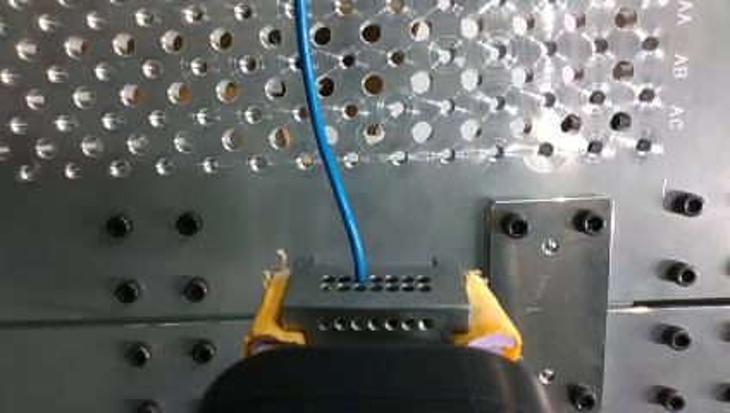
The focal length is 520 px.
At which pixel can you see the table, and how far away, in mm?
(129,258), 232 mm

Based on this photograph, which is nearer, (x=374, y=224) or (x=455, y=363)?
(x=455, y=363)

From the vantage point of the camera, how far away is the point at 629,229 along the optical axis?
0.734 feet

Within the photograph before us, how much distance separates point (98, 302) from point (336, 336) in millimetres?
171

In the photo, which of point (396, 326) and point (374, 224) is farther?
point (374, 224)

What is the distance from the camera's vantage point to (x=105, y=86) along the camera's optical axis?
216mm

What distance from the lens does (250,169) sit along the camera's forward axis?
222 mm

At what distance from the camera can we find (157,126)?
21.9cm

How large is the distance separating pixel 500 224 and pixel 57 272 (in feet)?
0.65

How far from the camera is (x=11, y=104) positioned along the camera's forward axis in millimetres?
218

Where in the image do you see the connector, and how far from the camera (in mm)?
(376, 303), 110 mm

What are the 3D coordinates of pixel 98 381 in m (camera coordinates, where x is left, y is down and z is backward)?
(0.126, 0.076, -0.246)

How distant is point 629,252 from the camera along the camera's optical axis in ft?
0.74

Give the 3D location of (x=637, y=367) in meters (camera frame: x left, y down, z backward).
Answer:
(-0.123, 0.067, -0.237)

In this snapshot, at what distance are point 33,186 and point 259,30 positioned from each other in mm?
120

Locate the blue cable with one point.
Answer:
(324, 131)

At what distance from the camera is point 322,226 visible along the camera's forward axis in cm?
22.7

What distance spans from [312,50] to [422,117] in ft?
0.17

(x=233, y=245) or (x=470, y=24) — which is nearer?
(x=470, y=24)

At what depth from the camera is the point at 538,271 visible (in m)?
0.22
